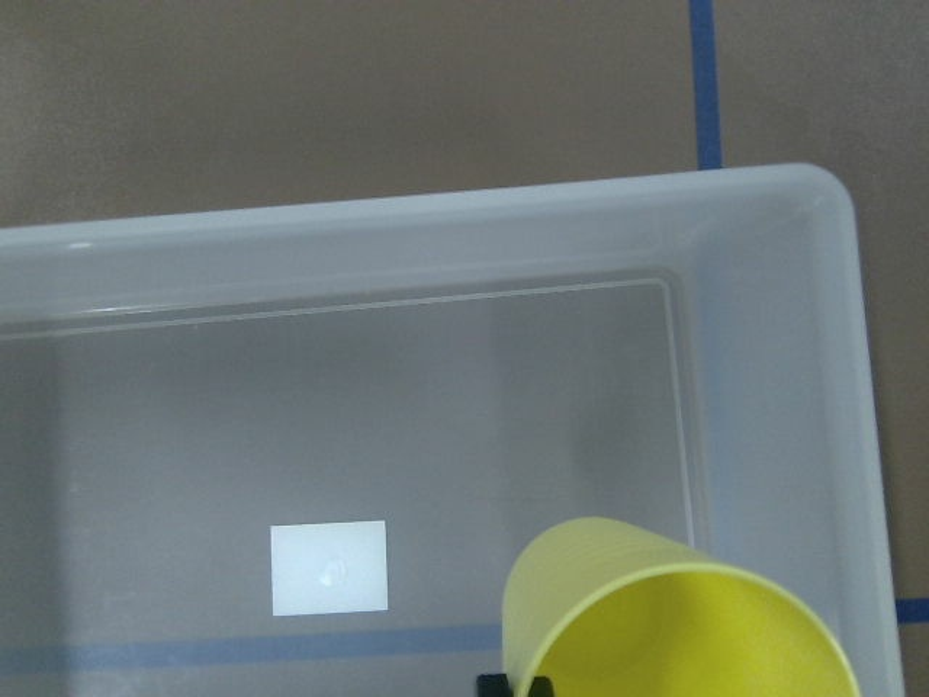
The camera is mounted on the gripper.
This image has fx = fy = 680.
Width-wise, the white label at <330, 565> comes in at 4.4 cm.
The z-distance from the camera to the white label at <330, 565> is 26.4 cm.
